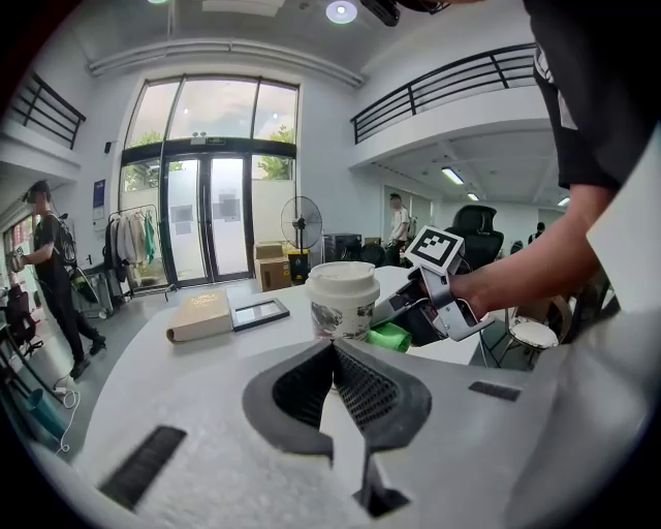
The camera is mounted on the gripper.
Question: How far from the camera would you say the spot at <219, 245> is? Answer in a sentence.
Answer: The camera is separated from the spot at <219, 245> by 8.3 feet.

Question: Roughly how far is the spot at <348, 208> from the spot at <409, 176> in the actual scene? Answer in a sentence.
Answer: The spot at <348, 208> and the spot at <409, 176> are 8.3 feet apart.

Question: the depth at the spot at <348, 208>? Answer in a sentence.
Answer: Relative to the camera, the spot at <348, 208> sits at a depth of 11.5 feet.

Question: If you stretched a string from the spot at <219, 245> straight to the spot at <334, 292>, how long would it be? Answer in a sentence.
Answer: A straight line from the spot at <219, 245> to the spot at <334, 292> would be 10.4 feet long.

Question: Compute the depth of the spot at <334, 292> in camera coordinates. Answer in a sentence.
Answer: The camera sees the spot at <334, 292> at a depth of 0.5 feet.

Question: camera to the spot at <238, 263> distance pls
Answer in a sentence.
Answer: From where the picture was taken, the spot at <238, 263> is about 9.1 feet away.

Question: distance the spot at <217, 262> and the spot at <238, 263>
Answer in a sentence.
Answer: Measured point to point, the spot at <217, 262> and the spot at <238, 263> are 1.3 feet apart.

